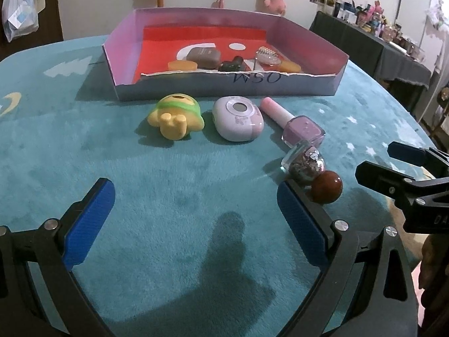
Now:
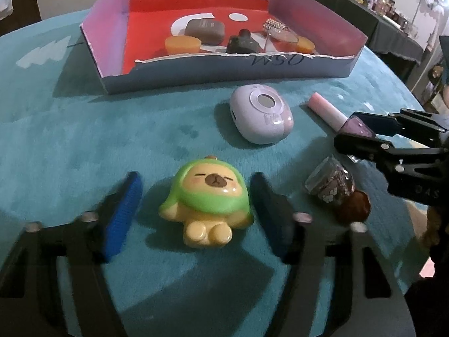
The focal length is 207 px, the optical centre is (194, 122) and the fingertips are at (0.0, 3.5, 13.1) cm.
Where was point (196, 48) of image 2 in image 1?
[192, 70]
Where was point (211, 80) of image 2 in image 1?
[202, 95]
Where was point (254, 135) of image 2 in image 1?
[227, 132]
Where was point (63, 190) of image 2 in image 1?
[74, 166]
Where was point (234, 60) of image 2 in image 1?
[217, 77]
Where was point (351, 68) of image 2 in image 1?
[335, 86]
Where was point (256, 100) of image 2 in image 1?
[231, 106]
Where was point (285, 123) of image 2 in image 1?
[254, 125]
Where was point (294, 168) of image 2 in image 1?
[259, 162]
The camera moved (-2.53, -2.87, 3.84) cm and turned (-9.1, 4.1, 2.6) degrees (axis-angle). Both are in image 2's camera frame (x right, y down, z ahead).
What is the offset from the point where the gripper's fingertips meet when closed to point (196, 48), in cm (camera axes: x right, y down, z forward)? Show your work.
In image 1: (192, 70)
Lens distortion: small
Without the rotation = (192, 70) rotated by (9.1, -4.1, -2.6) degrees = (173, 33)
Shift in x = 173 − 196 = -23 px
Pixels from centre = 173 − 194 = -21 px
Depth = (focal length × move right − pixels from centre × move ahead) / shift = (207 × (-2.53) − (-21) × 3.84) / (-23) = (-523.71 − (-80.64)) / (-23) = -443.07 / (-23) = 19.3 cm
Right of the camera ≈ 0.2 cm
Down from the camera ≈ -7.2 cm
From the fingertips = (right, down, depth) − fingertips = (0.2, -7.2, 19.3) − (0.0, 3.5, 13.1) = (0.2, -10.7, 6.2) cm
Would closing now pinch that exact spot? no
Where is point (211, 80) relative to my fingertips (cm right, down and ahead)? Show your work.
In image 1: (202, 95)
Lens distortion: small
Without the rotation = (202, 95) rotated by (9.1, -4.1, -2.6) degrees = (185, 61)
Shift in x = 185 − 211 = -26 px
Pixels from centre = 185 − 194 = -9 px
Depth = (focal length × move right − pixels from centre × move ahead) / shift = (207 × (-2.53) − (-9) × 3.84) / (-26) = (-523.71 − (-34.56)) / (-26) = -489.15 / (-26) = 18.8 cm
Right of the camera = (x − centre x) × depth / focal length = (211 − 194) × 18.8 / 207 = 1.5 cm
Down from the camera = (y − centre y) × depth / focal length = (80 − 122) × 18.8 / 207 = -3.8 cm
From the fingertips = (right, down, depth) − fingertips = (1.5, -3.8, 18.8) − (0.0, 3.5, 13.1) = (1.5, -7.3, 5.7) cm
Would closing now pinch that exact spot? no
